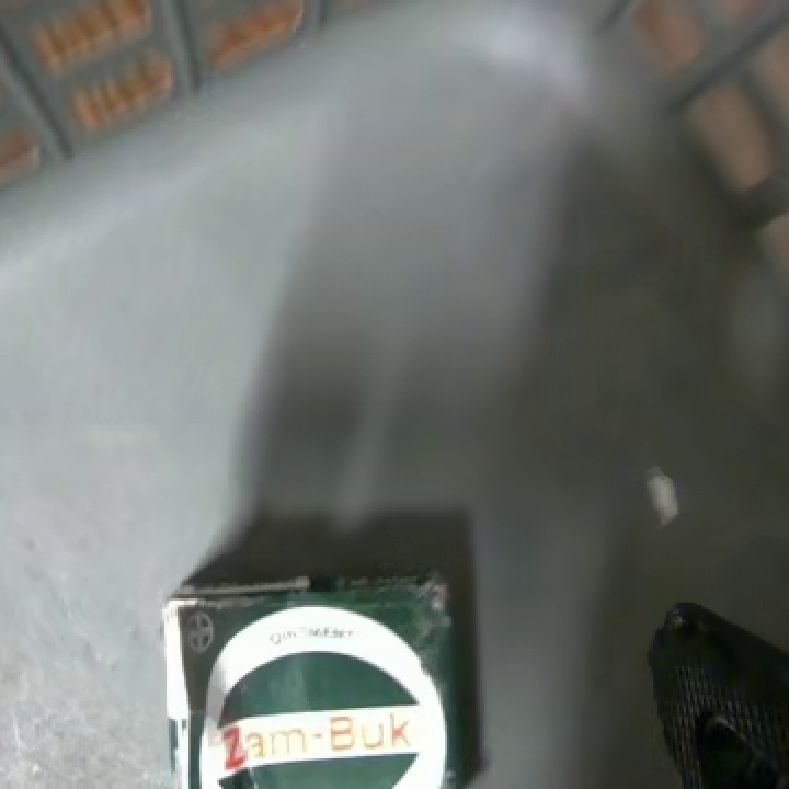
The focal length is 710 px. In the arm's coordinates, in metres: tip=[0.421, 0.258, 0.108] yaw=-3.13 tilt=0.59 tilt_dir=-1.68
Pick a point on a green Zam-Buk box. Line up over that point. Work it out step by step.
Green Zam-Buk box: at (310, 665)
Going straight down, the gripper lands at: (275, 589)
Gap right in the picture ≈ 0.007 m
Gap up in the picture ≈ -0.015 m
Picture right, in the arm's axes = (cos(yaw), sin(yaw)) = (cos(-3.13), sin(-3.13)) = (-1.000, -0.012)
Picture up, in the arm's axes = (-sin(yaw), cos(yaw)) = (0.012, -1.000)
Move = gap right · picture right + gap up · picture up = 0.007 · (-1.000, -0.012) + (-0.015) · (0.012, -1.000) = (-0.007, 0.015) m
Goal = tip + move = (0.421, 0.258) + (-0.007, 0.015) = (0.414, 0.273) m
Length of the move = √((-0.007)² + 0.015²) = 0.017 m
Lined up already (within 0.02 m)? 0.017 < 0.02, so yes
